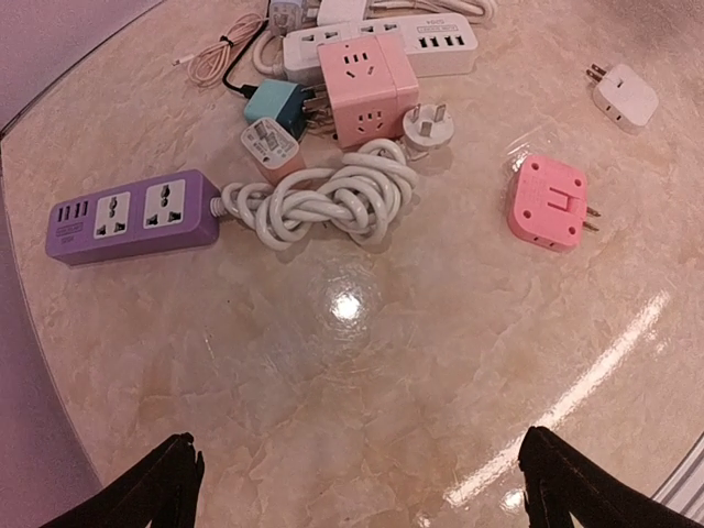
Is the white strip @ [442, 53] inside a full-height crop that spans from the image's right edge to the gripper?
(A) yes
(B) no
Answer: (A) yes
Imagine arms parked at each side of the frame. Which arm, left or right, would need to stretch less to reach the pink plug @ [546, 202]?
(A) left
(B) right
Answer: (B) right
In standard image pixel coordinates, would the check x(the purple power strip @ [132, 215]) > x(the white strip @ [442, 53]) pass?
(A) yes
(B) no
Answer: (B) no
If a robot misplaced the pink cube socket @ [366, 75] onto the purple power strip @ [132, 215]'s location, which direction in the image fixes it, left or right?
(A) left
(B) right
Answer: (B) right
